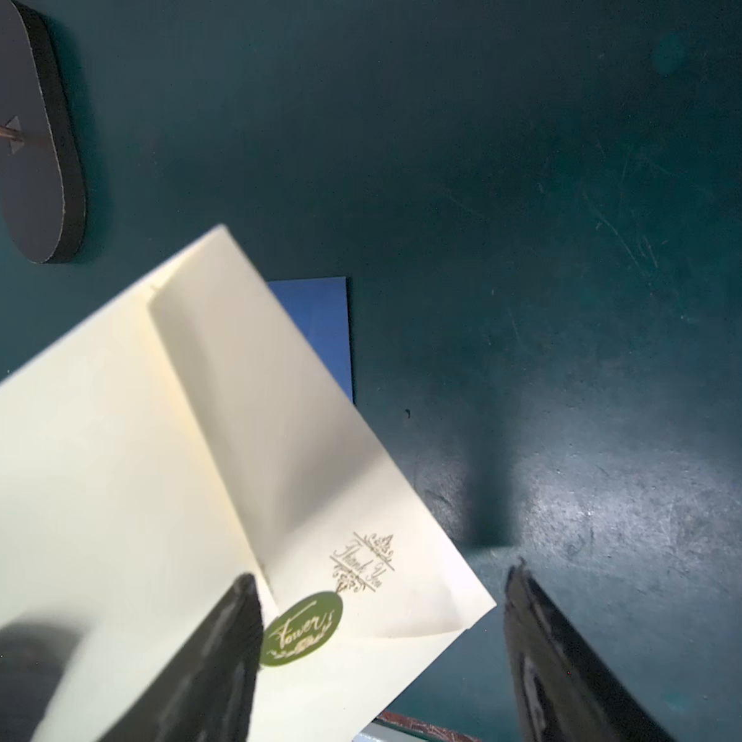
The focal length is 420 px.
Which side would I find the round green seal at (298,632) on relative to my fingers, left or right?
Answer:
That's left.
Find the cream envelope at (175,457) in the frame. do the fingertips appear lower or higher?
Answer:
In the frame, the fingertips appear lower than the cream envelope at (175,457).
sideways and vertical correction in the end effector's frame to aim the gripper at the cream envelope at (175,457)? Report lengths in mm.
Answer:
Go 42mm left and 33mm up.
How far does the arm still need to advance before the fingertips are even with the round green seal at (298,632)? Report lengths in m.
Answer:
Around 0.019m to go.
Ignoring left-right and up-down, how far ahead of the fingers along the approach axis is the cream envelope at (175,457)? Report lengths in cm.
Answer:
0.7cm in the pointing direction.
